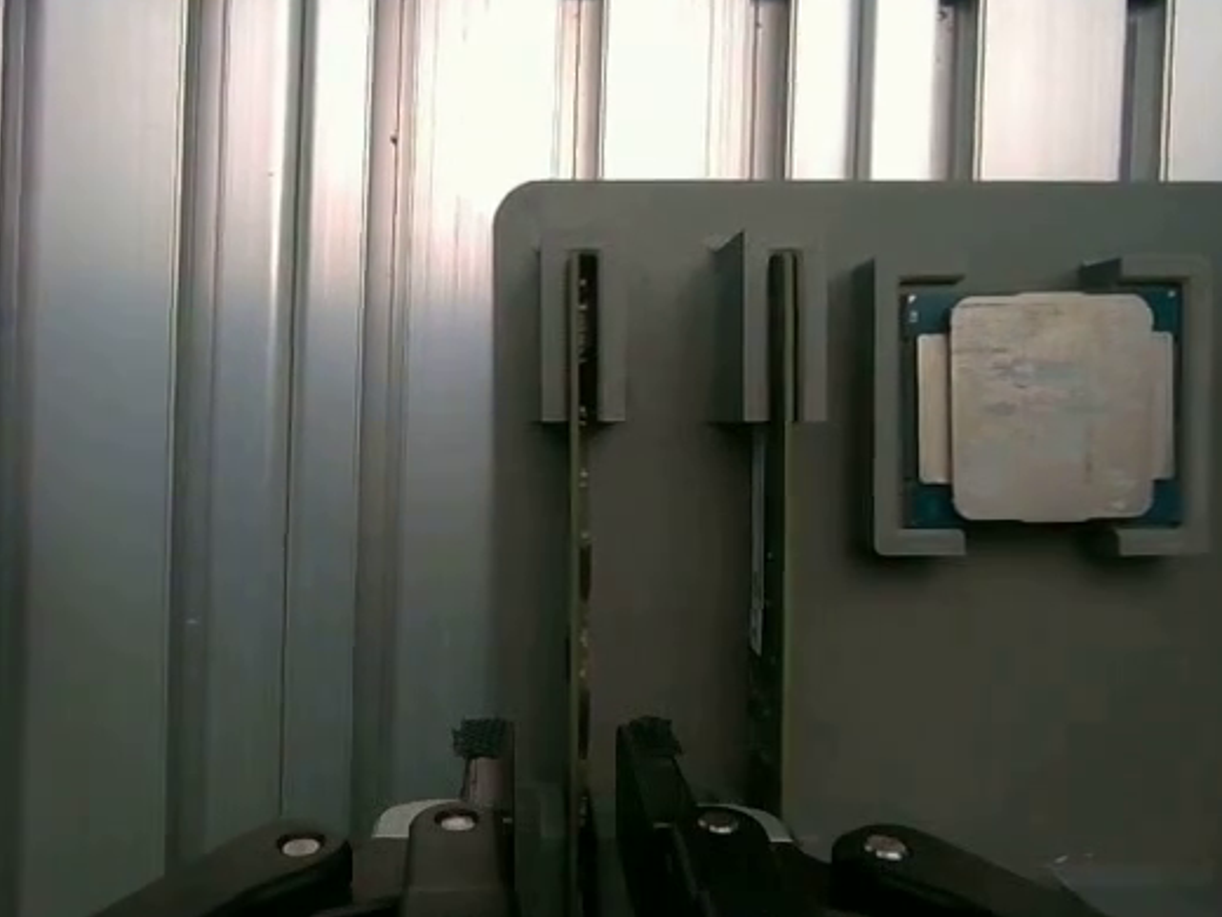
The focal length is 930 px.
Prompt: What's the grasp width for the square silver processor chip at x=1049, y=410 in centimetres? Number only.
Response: 4.3

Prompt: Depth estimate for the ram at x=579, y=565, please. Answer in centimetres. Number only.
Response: 16.9

